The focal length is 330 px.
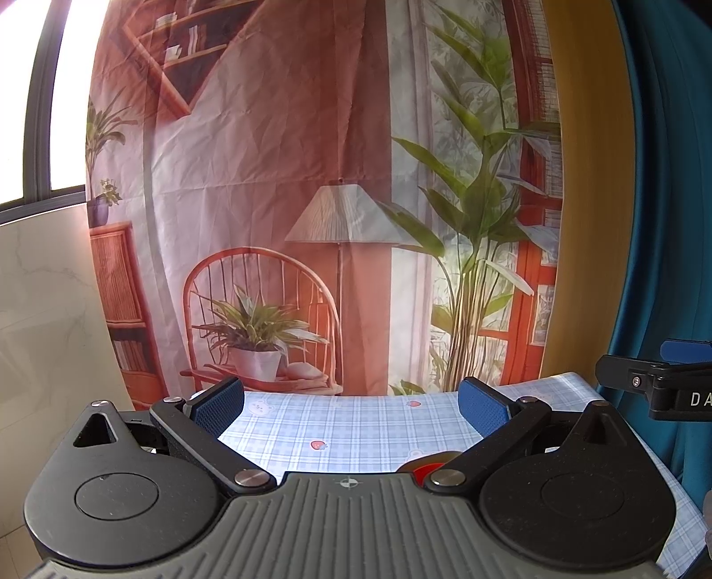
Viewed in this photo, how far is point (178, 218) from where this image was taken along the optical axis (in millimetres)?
653

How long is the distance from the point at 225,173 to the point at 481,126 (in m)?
0.51

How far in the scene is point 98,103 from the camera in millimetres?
574

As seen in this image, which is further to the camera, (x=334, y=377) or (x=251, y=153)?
(x=334, y=377)

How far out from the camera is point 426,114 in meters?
0.54

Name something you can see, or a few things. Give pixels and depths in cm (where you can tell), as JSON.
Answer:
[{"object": "reddish dish", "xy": [427, 463]}, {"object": "checked tabletop", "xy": [356, 428], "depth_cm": 55.4}]

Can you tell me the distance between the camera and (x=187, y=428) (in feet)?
0.25

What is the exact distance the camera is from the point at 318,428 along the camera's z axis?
0.55 m

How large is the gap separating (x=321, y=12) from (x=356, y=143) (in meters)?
0.31

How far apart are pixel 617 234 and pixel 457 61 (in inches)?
19.70

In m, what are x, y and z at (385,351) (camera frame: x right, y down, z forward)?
(0.077, 0.116, 0.707)

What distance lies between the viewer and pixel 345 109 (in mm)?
555

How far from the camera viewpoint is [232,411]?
0.12 m

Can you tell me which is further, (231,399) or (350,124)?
(350,124)

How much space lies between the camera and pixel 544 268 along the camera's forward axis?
603mm

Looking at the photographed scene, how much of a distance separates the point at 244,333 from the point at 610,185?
87.5 centimetres

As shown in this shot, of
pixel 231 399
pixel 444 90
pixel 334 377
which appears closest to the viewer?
pixel 231 399

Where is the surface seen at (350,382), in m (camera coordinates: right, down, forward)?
(0.004, 0.192, 0.742)
